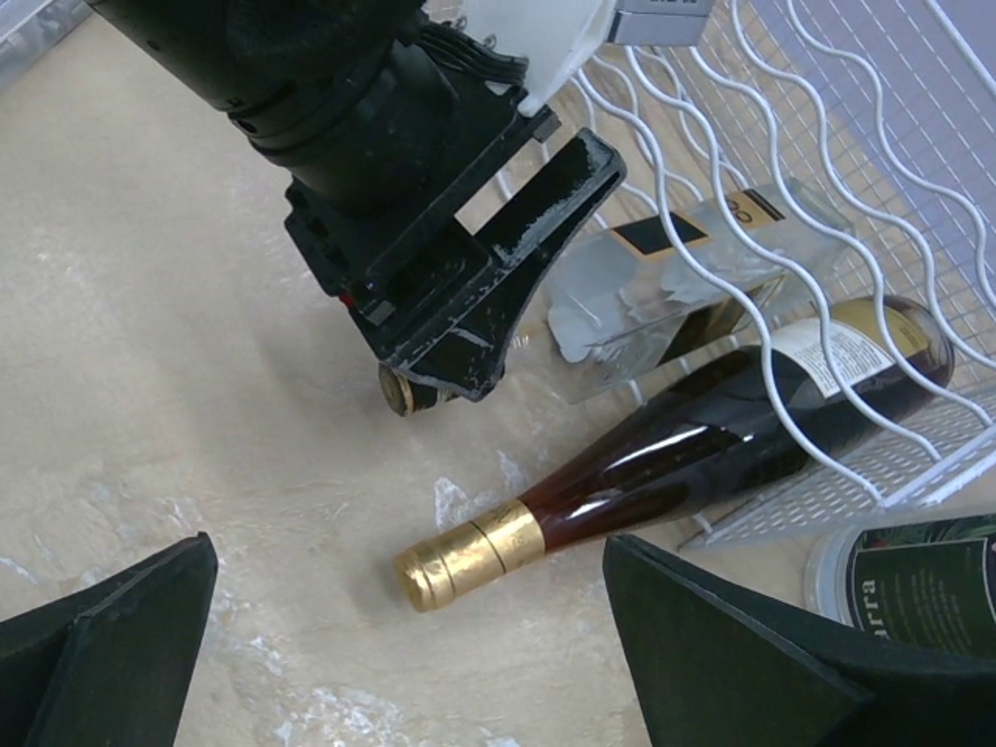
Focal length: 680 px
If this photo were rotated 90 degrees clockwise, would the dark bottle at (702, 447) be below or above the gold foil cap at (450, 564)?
below
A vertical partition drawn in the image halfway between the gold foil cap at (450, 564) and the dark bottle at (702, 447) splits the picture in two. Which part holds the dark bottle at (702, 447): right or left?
right
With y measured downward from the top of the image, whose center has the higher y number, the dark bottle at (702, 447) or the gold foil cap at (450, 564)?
the gold foil cap
